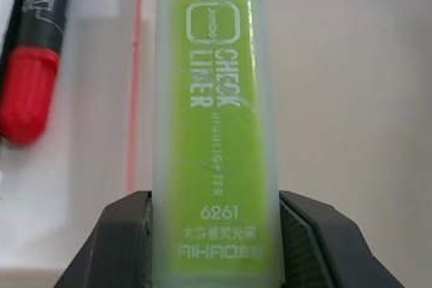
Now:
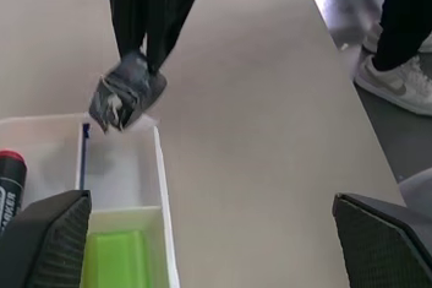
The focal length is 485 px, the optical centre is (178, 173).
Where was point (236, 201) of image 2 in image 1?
out of view
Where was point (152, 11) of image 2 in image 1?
out of view
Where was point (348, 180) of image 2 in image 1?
out of view
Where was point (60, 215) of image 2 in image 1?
on the gripper
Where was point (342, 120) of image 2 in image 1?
out of view
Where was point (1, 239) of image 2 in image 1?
on the gripper
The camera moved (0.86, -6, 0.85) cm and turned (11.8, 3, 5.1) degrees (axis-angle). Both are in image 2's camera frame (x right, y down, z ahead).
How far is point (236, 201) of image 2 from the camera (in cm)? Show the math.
Same point in image 1: out of view, so can't triangulate
Depth ≈ 24.0 cm
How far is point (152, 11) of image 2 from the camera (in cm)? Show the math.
Same point in image 1: out of view, so can't triangulate
Depth ≈ 18.9 cm
